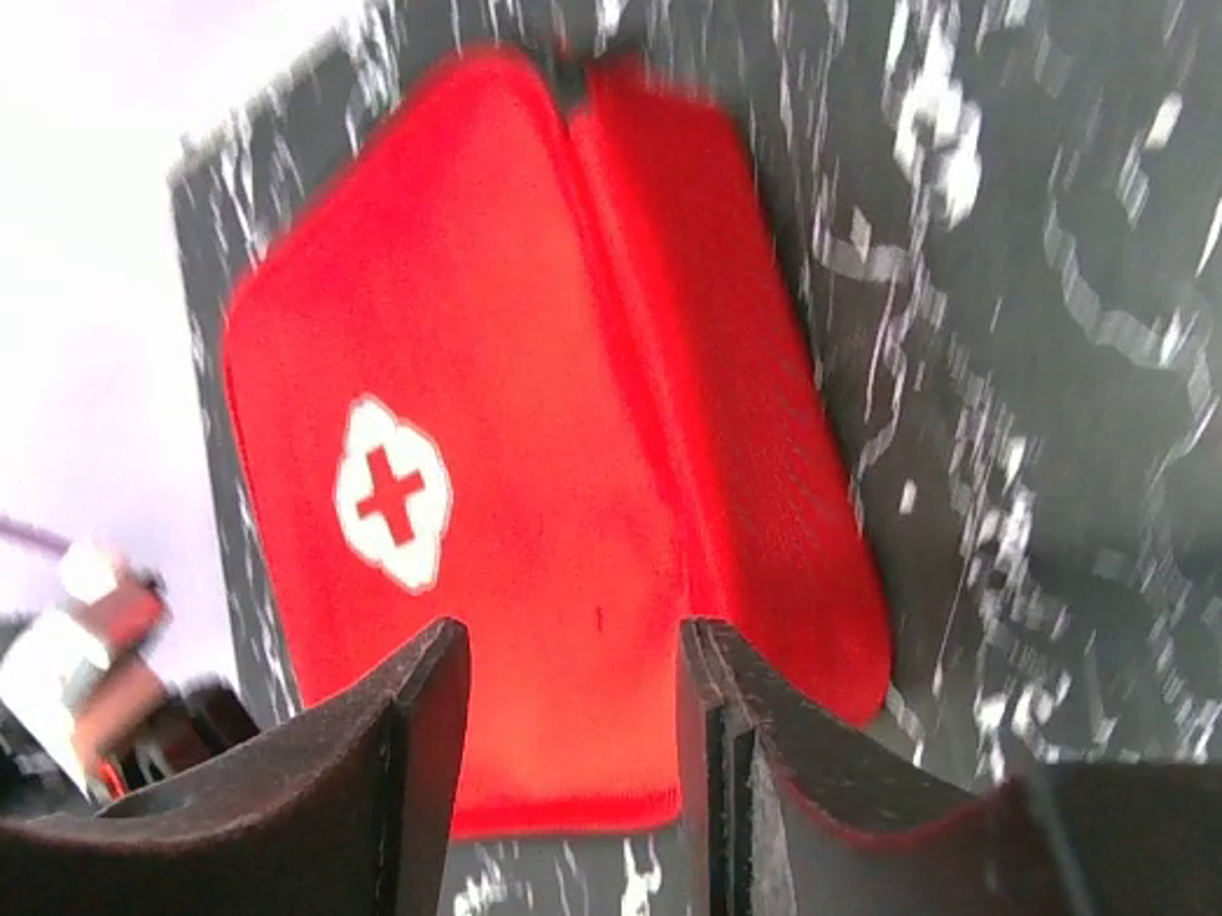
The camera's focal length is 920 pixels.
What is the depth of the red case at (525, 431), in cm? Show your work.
Physical size: about 24.6 cm
Endpoints: (418, 89), (649, 825)
Size in pixels = sqrt((649 - 418)^2 + (825 - 89)^2) = 771 px
Distance = focal length * physical size / size in pixels = 920 * 24.6 / 771 = 29.4 cm
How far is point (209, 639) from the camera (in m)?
0.69
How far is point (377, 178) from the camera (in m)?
0.32
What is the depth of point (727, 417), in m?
0.27
